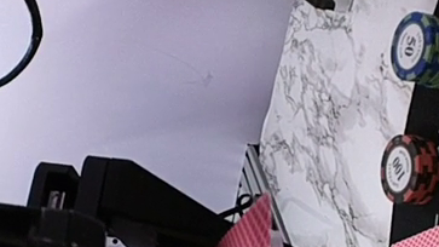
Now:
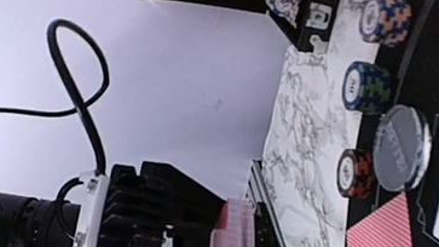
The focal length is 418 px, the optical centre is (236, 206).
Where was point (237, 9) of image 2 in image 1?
out of view
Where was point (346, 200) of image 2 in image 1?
[391, 204]
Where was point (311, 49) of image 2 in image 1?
[332, 5]
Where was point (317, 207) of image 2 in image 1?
[340, 208]
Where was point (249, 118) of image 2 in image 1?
[244, 95]
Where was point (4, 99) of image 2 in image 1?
out of view
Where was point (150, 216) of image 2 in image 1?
out of view
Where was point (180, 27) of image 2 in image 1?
out of view
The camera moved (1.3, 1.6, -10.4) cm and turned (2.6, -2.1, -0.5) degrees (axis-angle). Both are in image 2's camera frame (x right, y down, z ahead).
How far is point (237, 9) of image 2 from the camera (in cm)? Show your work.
Match in image 1: out of view, so can't triangulate
Estimated depth ≈ 59.1 cm
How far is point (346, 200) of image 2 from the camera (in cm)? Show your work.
Match in image 1: (391, 204)
Lens distortion: too large to triangulate
Estimated depth ≈ 36.8 cm
